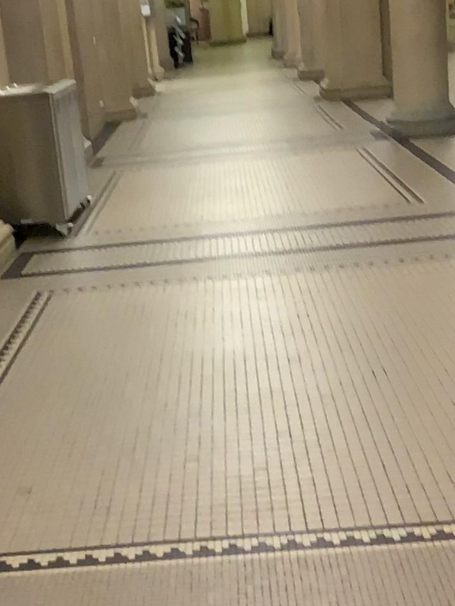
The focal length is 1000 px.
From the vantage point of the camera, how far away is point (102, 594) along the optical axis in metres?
2.55

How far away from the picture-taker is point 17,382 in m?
4.00

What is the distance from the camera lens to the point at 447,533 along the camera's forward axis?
2682mm

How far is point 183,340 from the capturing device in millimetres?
4284

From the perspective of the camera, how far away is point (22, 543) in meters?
2.81

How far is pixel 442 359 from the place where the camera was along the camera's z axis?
3843 mm

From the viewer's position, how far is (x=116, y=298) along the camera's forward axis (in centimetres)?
495

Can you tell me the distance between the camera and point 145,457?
325cm

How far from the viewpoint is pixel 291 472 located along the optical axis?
3072 millimetres
